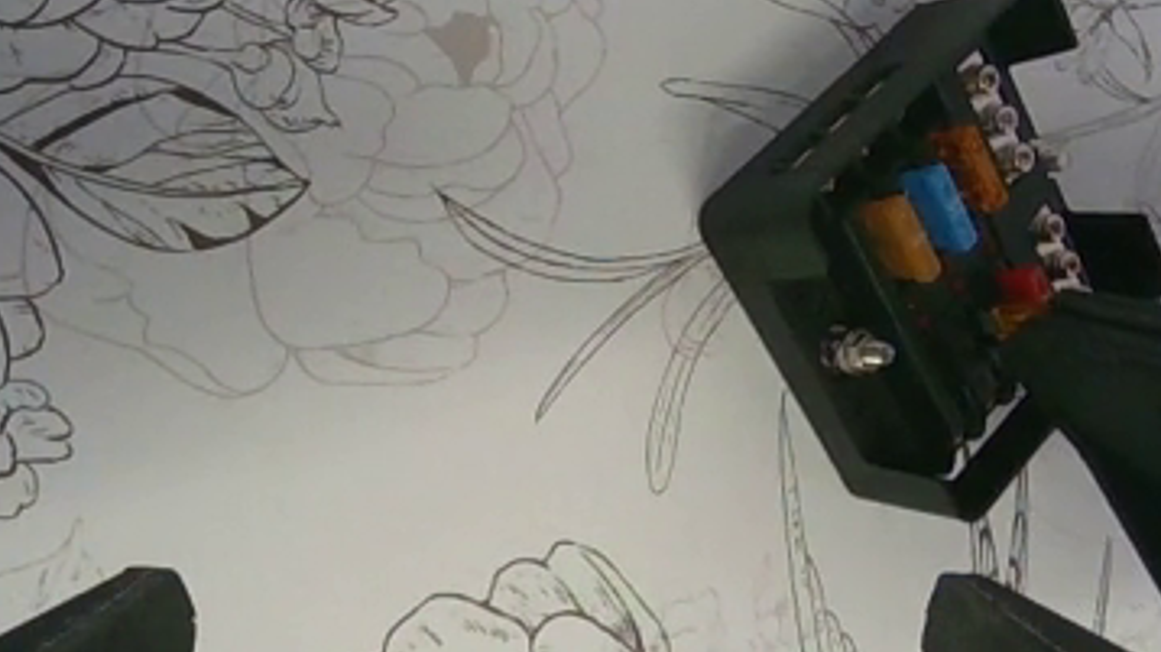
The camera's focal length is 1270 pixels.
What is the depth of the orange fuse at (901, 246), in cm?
26.8
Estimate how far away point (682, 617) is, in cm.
27.4
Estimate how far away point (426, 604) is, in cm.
24.1
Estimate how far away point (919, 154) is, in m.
0.259
